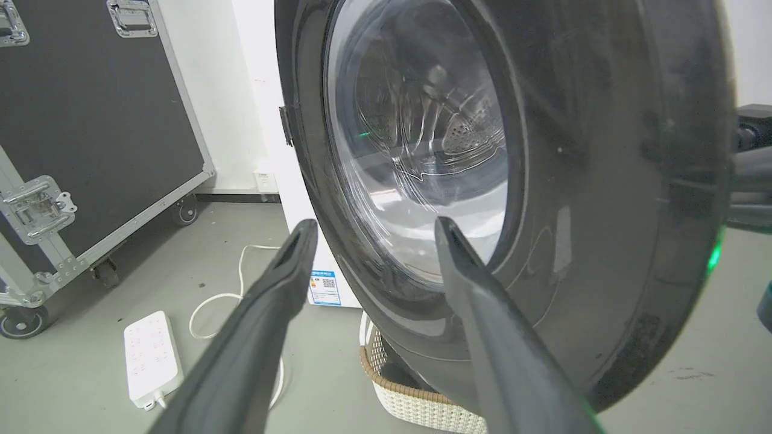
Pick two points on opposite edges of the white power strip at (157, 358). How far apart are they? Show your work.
Actual size ≈ 10.9 cm
Endpoints: (127, 367), (177, 354)
Apparent size = √((177 - 127)² + (367 - 354)²) = 52 px
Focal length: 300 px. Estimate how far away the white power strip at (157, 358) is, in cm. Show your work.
Distance from the camera = focal length · actual size / apparent size = 300 · 10.9 / 52 = 62.9 cm
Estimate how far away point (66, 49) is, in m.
0.668
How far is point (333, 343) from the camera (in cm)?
64.8
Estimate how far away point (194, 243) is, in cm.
105.8
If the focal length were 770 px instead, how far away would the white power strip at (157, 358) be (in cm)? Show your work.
Distance from the camera = focal length · actual size / apparent size = 770 · 10.9 / 52 = 161.4 cm
